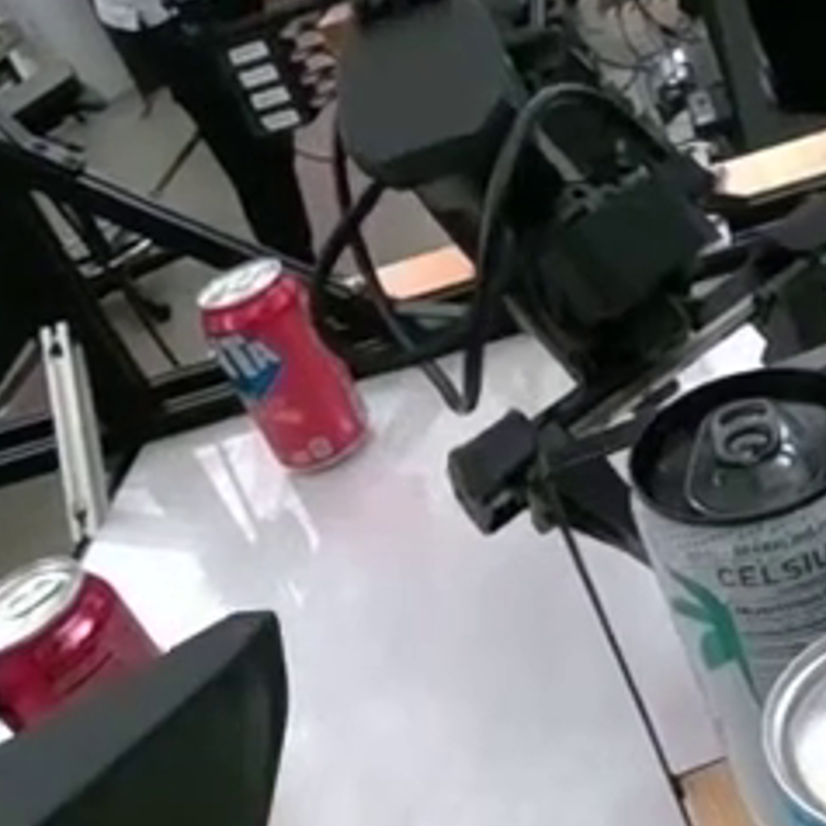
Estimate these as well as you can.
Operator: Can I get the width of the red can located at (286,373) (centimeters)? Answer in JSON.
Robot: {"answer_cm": 5.7}
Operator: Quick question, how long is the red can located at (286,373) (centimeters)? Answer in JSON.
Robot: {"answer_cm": 12.6}
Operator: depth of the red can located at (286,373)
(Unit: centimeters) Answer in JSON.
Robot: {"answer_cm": 66.4}
